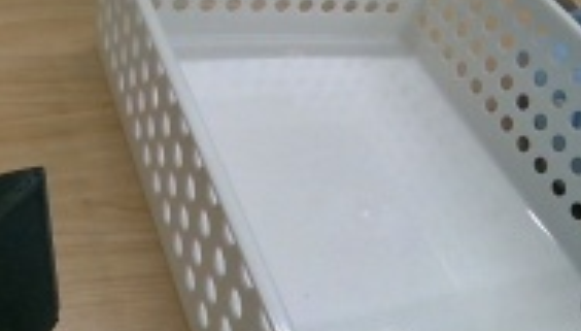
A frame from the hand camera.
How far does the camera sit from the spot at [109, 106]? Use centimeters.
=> 31.2
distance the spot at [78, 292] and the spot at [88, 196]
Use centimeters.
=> 4.6
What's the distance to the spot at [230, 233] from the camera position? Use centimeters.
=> 19.3
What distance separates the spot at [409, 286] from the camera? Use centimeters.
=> 28.8
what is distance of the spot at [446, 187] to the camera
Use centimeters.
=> 34.0
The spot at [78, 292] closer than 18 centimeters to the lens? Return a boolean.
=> False
